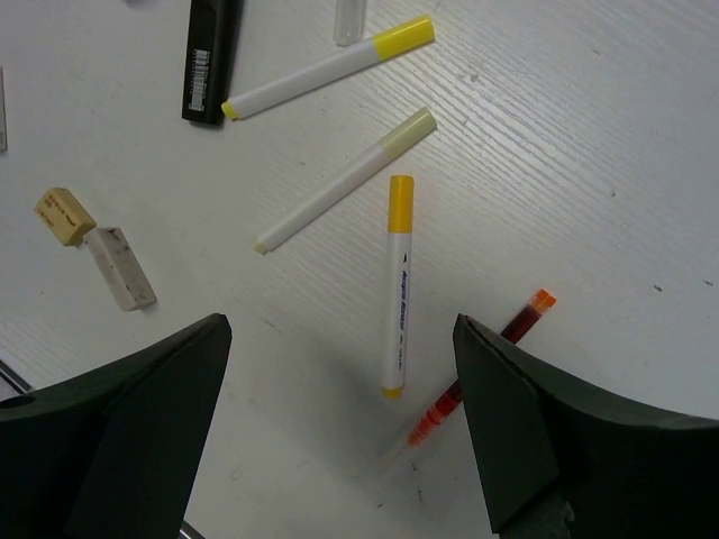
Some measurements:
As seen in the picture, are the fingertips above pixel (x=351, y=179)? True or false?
False

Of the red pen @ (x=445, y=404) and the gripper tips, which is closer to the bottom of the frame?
The red pen @ (x=445, y=404)

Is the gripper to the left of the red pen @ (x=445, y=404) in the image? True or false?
True

